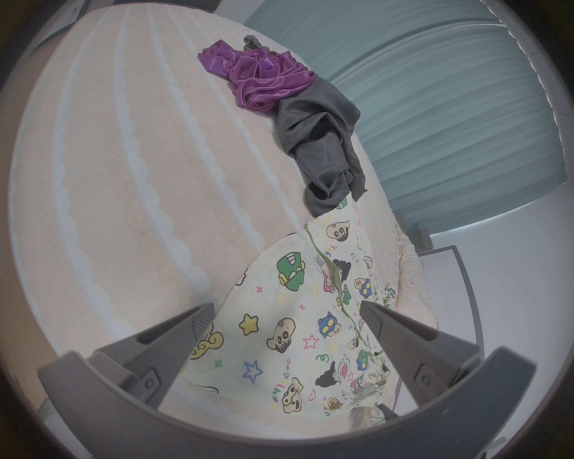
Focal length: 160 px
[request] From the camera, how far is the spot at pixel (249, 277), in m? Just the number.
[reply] 0.153
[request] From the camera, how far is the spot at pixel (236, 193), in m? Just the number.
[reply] 0.173
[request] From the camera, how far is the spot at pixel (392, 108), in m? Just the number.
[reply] 0.923
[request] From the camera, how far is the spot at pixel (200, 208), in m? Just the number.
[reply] 0.139
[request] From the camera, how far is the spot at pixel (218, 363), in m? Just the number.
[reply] 0.101
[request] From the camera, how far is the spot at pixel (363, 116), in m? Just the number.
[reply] 1.082
